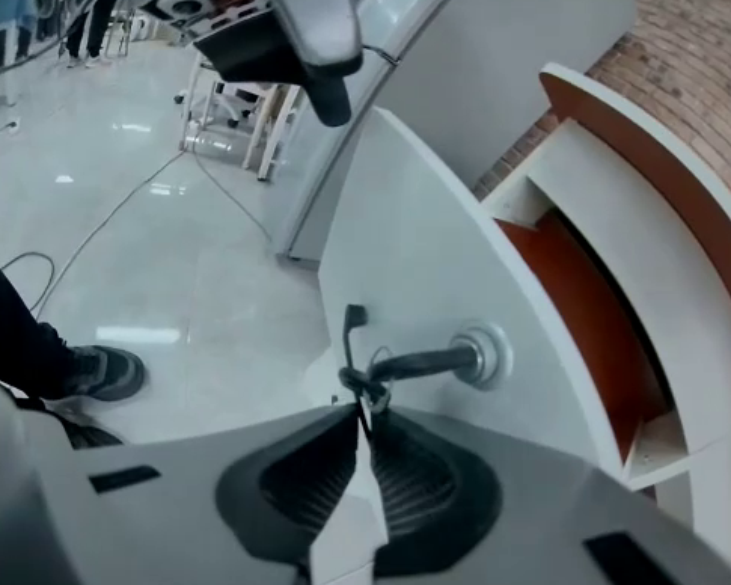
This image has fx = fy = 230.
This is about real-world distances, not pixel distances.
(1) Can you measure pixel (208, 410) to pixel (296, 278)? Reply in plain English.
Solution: distance from pixel (208, 410) to pixel (296, 278) is roughly 496 mm
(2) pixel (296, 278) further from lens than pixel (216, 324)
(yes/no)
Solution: Yes.
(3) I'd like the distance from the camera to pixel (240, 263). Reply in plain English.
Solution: In camera coordinates, pixel (240, 263) has a depth of 703 mm.
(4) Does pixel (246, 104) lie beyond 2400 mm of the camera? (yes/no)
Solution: No.
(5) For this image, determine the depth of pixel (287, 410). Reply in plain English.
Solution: The distance from the camera to pixel (287, 410) is 550 mm.
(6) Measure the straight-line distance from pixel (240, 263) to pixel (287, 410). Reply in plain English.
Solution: The direct distance between pixel (240, 263) and pixel (287, 410) works out to 490 mm.
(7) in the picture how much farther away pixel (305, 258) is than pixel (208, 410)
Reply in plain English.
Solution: Taking pixel (208, 410) as the reference, pixel (305, 258) is farther away by 373 mm.
